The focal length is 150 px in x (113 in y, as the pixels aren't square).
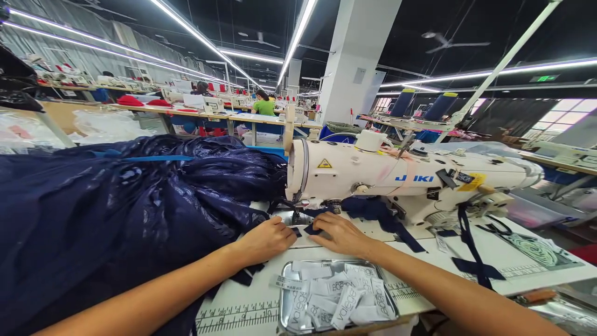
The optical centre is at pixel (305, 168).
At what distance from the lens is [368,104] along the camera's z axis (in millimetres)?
2684

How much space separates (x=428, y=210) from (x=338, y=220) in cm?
19.3

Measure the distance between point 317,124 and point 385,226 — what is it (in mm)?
1946

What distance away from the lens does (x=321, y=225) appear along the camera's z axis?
11.61 inches

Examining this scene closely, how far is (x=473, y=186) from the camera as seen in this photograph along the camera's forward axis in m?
0.27

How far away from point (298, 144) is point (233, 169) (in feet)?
0.64

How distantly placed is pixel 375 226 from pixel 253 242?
11.33 inches

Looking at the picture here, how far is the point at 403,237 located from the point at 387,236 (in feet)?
0.12

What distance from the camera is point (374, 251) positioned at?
9.48 inches

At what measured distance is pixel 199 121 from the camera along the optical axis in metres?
1.79

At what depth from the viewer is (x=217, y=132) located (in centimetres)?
284.1

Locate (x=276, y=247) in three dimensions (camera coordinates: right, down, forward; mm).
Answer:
(-46, 163, 231)

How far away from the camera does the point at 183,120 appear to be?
5.769ft

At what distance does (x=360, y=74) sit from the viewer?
221.0cm

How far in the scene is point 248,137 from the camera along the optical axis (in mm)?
2539

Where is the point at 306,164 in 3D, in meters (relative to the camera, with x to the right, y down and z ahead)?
(0.000, -0.007, 0.199)

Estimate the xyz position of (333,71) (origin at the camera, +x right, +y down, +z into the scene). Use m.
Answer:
(0.408, -1.912, 2.208)

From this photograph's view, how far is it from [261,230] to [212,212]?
96 millimetres
